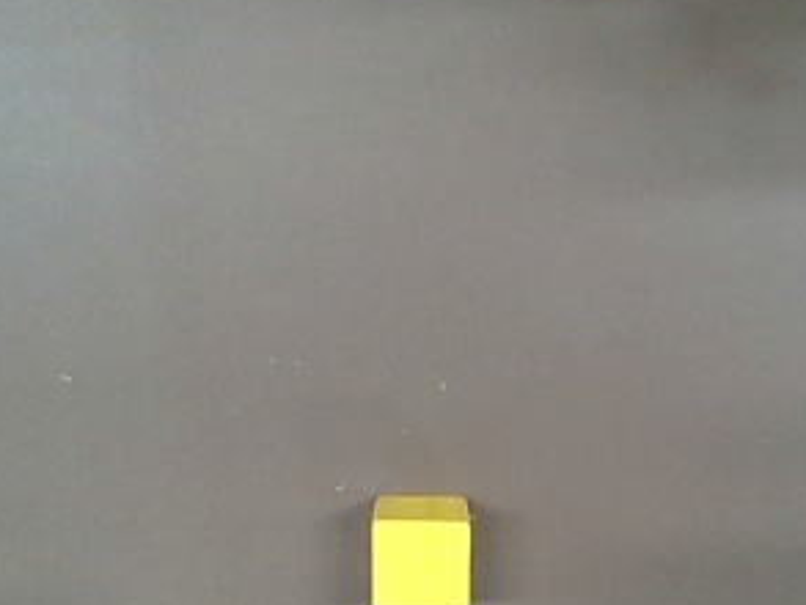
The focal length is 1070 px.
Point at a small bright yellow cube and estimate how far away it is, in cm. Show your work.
Pixel: (419, 534)
Endpoints: (372, 555), (469, 555)
Span in the image = 469 - 372 = 97 px
True span: about 4.8 cm
Depth = focal length * true span / span in the image = 1070 * 4.8 / 97 = 52.9 cm
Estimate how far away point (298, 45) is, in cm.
53.5
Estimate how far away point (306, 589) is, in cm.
59.1
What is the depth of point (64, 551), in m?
0.585
